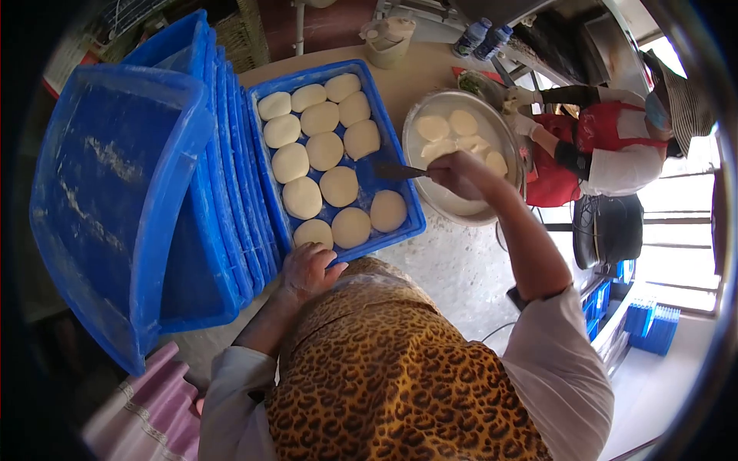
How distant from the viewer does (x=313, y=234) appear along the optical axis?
0.519 metres

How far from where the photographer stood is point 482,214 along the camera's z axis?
0.556m

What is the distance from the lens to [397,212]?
0.562m

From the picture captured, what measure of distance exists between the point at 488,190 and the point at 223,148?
16.23 inches

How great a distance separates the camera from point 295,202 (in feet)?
1.670

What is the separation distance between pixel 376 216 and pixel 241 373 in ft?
1.412

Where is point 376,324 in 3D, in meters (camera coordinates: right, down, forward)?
(0.003, 0.140, 0.300)

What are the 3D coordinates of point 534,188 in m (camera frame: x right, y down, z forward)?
(0.653, -0.138, 0.801)

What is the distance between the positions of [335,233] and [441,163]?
0.925 ft

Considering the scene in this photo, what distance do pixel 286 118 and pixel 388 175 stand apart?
0.966 ft

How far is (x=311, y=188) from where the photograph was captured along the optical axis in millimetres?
523

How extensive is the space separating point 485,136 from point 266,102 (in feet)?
2.119

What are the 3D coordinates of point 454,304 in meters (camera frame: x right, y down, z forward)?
(0.549, 0.567, 1.485)

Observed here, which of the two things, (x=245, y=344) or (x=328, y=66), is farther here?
(x=328, y=66)

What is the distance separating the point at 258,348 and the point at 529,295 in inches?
17.79

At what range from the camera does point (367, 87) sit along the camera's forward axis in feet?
1.731

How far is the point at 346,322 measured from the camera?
312 mm

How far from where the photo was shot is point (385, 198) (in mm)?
553

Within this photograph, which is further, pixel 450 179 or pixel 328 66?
pixel 328 66

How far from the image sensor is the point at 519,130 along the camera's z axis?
0.666 meters
